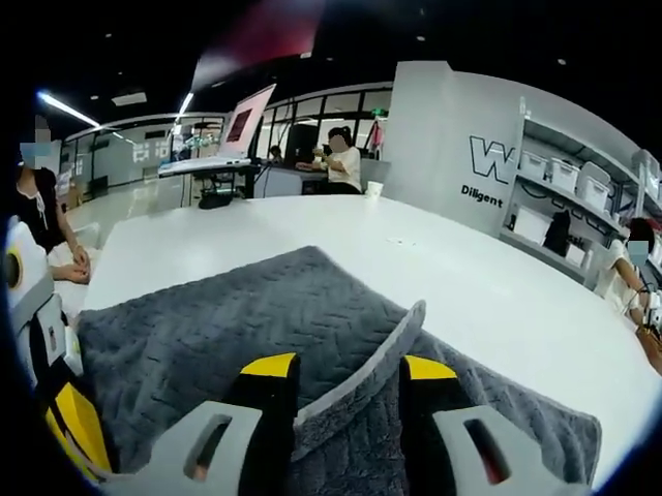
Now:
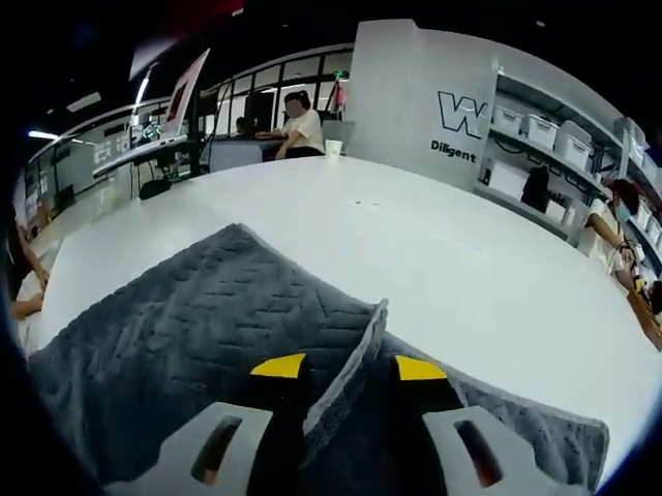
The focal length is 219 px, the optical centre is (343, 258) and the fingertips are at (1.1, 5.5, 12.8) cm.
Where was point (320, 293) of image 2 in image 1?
[383, 302]
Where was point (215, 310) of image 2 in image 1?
[307, 304]
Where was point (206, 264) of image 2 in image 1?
[291, 271]
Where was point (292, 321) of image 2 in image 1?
[365, 316]
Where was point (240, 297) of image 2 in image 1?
[324, 297]
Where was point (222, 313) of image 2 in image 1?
[312, 307]
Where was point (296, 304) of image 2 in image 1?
[368, 305]
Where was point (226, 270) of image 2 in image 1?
[308, 278]
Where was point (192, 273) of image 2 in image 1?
[280, 276]
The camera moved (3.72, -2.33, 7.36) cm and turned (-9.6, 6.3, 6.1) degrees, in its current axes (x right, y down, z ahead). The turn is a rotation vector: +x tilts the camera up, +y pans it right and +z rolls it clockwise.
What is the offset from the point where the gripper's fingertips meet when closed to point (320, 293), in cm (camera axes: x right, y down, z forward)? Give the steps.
In image 1: (383, 302)
Lens distortion: small
With the camera's turn undone = (383, 302) rotated by (9.6, -6.3, -6.1) degrees = (360, 261)
Shift in x = 360 - 320 = 40 px
Pixels from centre = 360 - 343 = 17 px
Depth = (focal length * move right - pixels from centre * move ahead) / shift = (219 * 3.72 - 17 * 7.36) / 40 = (814.68 - 125.12) / 40 = 689.56 / 40 = 17.2 cm
Right of the camera = (x - centre x) * depth / focal length = (320 - 343) * 17.2 / 219 = -1.8 cm
Down from the camera = (y - centre y) * depth / focal length = (293 - 258) * 17.2 / 219 = 2.7 cm
From the fingertips = (right, down, depth) - fingertips = (-1.8, 2.7, 17.2) - (1.1, 5.5, 12.8) = (-2.9, -2.8, 4.4) cm
Between the fingers? no
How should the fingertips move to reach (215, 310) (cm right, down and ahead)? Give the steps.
In image 1: (307, 304)
Lens distortion: too large to triangulate
Depth ~ 13.7 cm
Right of the camera ~ -9.3 cm
Down from the camera ~ 3.8 cm
From the fingertips = (right, down, depth) - fingertips = (-9.3, 3.8, 13.7) - (1.1, 5.5, 12.8) = (-10.4, -1.7, 0.9) cm
Between the fingers? no
